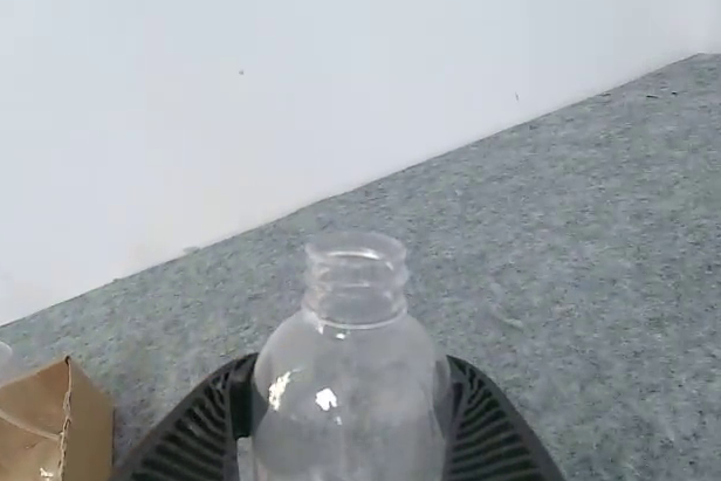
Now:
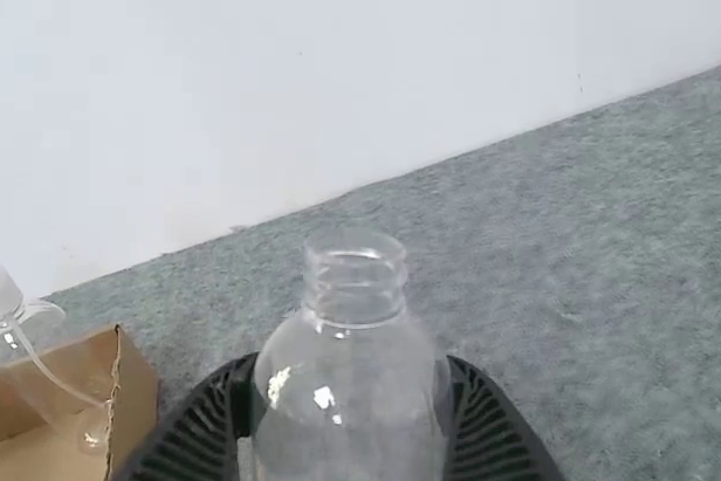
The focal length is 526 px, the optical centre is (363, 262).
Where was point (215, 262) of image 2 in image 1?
[168, 285]
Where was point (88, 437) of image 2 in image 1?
[43, 471]
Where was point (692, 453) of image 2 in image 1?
[623, 444]
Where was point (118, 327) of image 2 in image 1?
[69, 358]
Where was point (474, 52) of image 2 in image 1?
[413, 70]
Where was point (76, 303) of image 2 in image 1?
[26, 335]
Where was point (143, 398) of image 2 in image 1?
[97, 428]
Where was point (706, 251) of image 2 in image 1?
[634, 252]
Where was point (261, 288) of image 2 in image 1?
[215, 309]
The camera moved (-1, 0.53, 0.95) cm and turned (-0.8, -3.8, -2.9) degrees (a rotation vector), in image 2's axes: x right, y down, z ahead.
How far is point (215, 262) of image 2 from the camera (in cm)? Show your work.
Same point in image 1: (168, 285)
Lens distortion: small
Corrected for the turn = (168, 285) rotated by (0.8, 3.8, 2.9) degrees = (206, 268)
Parallax in x = 206 − 215 = -9 px, too small to triangulate
Depth by eye ≈ 43.8 cm
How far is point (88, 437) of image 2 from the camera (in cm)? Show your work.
Same point in image 1: (43, 471)
Lens distortion: small
Corrected for the turn = (43, 471) rotated by (0.8, 3.8, 2.9) degrees = (81, 440)
Parallax in x = 81 − 88 = -7 px, too small to triangulate
Depth by eye ≈ 32.5 cm
